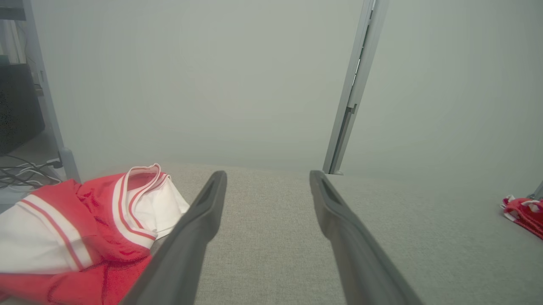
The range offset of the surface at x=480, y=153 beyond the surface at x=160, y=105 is 4.5 inches.
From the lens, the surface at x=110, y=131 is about 26.7 inches away.
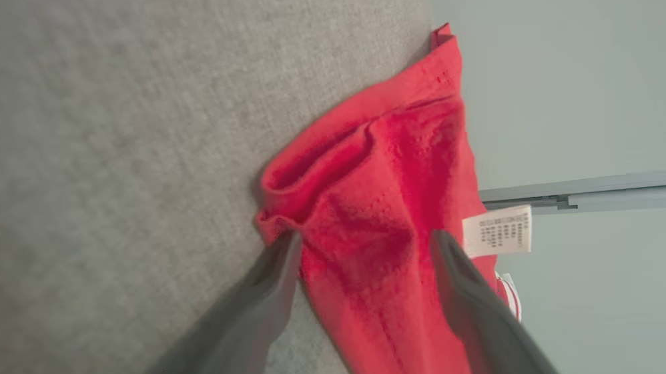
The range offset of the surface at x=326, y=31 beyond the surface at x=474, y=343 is 1.7 inches.
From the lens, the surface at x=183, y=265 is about 2.8 inches away.
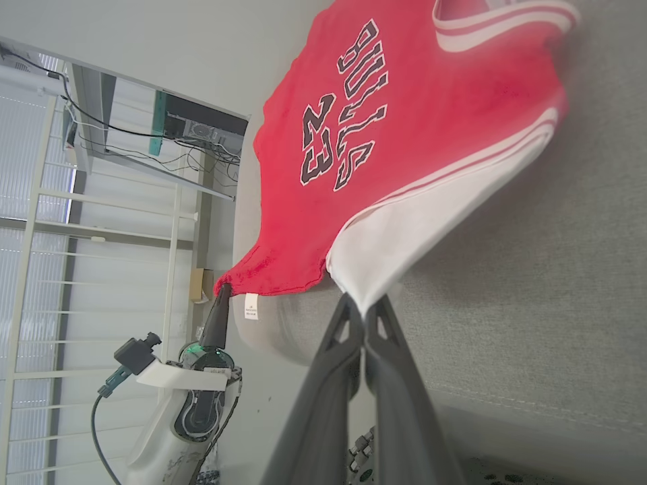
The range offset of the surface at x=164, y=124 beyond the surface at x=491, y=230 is 45.2 inches.
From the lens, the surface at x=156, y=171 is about 62.6 inches away.
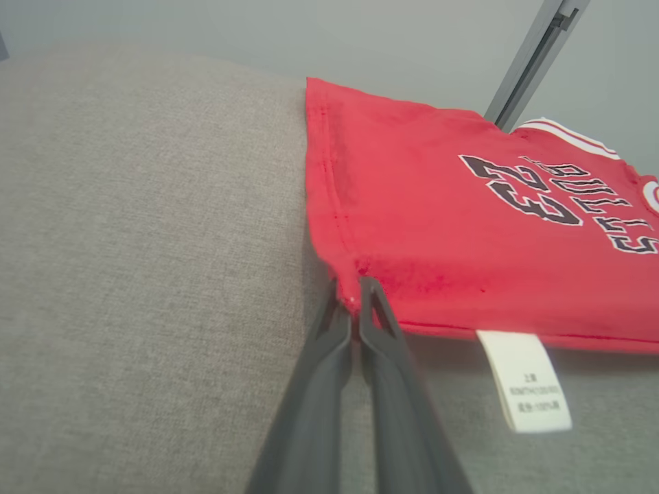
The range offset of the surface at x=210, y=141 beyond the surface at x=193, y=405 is 4.2 inches.
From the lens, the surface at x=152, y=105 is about 10.0 inches away.
